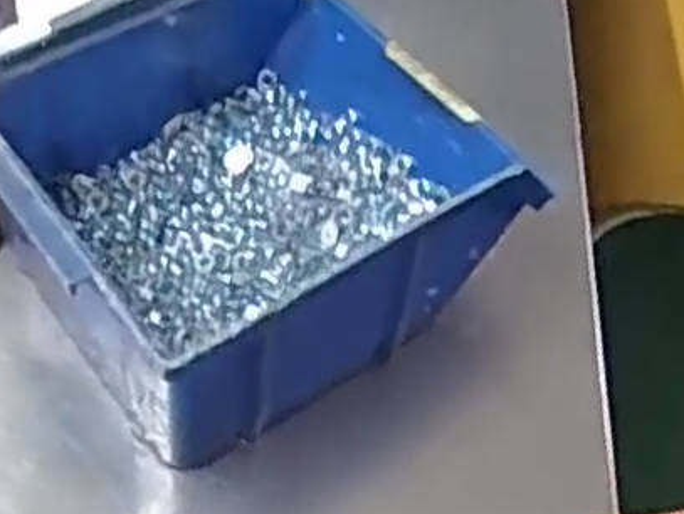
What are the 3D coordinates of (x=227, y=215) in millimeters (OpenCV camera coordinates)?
(-38, -14, 382)

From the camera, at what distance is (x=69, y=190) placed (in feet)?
1.242

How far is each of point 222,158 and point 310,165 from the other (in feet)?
0.098

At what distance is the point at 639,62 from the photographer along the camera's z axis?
3.396 ft

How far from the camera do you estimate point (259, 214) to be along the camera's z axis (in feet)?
1.256

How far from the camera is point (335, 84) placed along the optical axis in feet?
1.305

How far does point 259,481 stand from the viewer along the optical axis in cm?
33.1

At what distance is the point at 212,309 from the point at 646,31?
81.2cm

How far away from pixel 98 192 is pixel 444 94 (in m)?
0.117

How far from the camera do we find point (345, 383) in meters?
0.359

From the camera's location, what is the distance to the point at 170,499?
0.325 meters

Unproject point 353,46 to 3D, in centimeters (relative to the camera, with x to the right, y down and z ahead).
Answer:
(0.4, -7.2, 39.4)

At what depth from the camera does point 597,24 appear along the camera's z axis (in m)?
1.042

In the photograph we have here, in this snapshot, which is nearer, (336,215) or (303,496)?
(303,496)

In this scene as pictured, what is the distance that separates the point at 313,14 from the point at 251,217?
7.8 centimetres

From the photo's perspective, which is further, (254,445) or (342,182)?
(342,182)

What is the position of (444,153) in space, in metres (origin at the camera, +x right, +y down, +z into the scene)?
(0.032, -0.033, 0.369)

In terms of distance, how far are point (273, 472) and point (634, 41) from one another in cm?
81.1

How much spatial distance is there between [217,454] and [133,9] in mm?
137

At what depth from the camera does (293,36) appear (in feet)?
1.332

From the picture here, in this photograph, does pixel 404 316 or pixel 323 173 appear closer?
pixel 404 316
